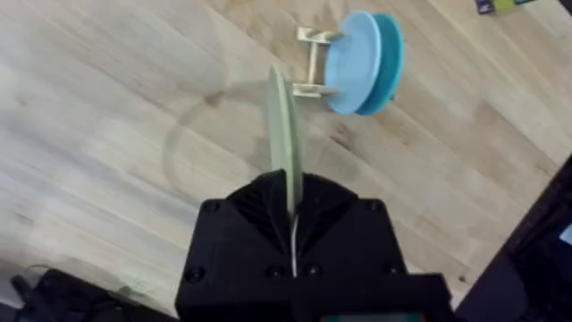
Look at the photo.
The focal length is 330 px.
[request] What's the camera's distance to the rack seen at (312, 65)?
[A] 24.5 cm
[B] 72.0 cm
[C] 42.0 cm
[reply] [C] 42.0 cm
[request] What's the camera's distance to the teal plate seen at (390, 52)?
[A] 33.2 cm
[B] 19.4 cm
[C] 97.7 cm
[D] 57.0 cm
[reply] [A] 33.2 cm
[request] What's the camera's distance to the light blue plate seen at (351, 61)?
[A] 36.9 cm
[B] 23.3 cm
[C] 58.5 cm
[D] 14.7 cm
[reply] [A] 36.9 cm
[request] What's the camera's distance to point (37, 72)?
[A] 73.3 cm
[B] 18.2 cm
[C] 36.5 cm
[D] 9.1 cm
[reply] [C] 36.5 cm
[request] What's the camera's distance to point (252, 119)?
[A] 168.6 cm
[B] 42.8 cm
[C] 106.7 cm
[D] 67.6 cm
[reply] [B] 42.8 cm
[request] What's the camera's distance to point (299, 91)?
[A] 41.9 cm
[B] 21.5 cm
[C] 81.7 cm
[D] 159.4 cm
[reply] [A] 41.9 cm
